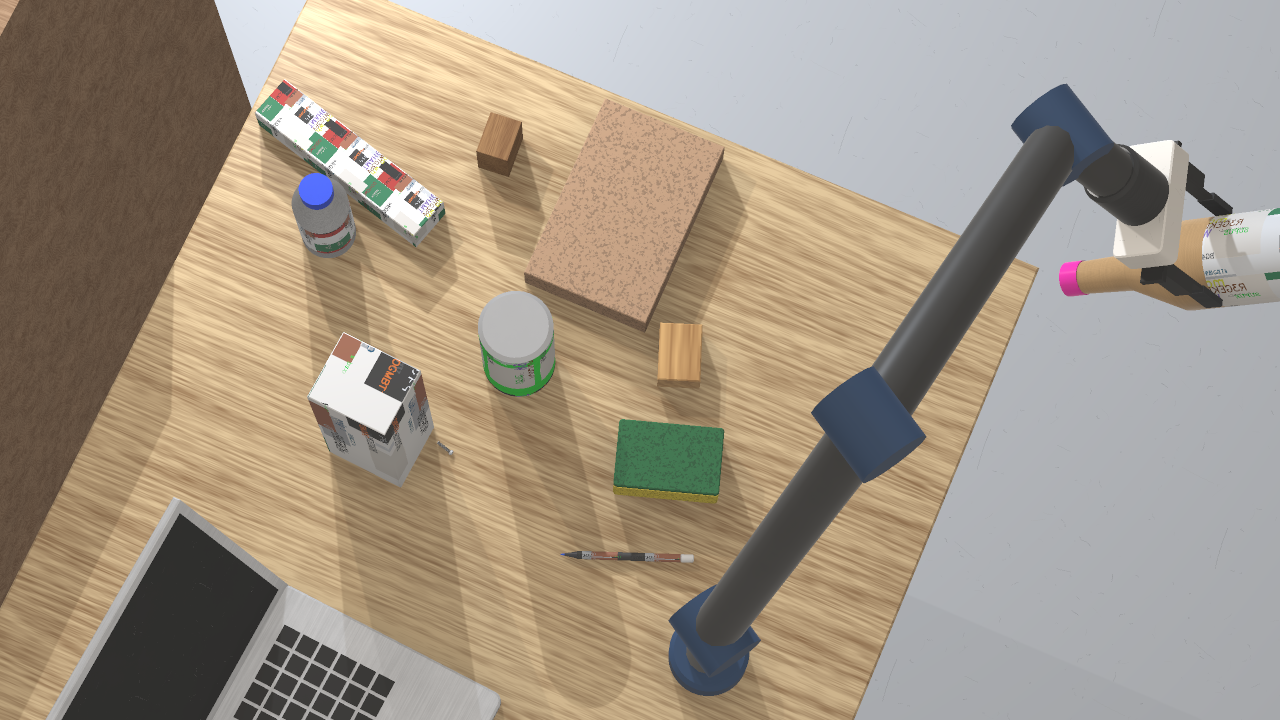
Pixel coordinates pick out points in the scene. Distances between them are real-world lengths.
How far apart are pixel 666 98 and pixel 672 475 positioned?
1094 millimetres

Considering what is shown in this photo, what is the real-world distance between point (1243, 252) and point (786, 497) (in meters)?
0.486

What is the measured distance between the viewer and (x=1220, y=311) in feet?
10.875

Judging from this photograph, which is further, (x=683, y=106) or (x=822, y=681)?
(x=683, y=106)

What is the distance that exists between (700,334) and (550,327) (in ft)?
0.544

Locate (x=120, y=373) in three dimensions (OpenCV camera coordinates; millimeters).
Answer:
(-473, 12, 2431)

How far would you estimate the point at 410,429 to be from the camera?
2316 mm

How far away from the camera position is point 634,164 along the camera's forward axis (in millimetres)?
2459

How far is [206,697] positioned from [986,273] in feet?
2.728

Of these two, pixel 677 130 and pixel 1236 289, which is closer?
pixel 1236 289

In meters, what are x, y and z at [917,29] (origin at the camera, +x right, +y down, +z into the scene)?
(0.355, -0.422, 3.409)

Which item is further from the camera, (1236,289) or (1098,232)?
(1098,232)

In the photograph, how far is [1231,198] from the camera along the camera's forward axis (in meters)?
3.355

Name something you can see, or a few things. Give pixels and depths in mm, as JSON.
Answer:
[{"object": "pen", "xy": [631, 556], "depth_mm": 2386}, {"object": "block", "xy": [679, 355], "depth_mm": 2418}]

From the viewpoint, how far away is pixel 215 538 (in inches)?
88.88

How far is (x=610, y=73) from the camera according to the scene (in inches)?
133.31

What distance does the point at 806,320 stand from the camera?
96.67 inches

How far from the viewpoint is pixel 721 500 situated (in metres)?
2.409
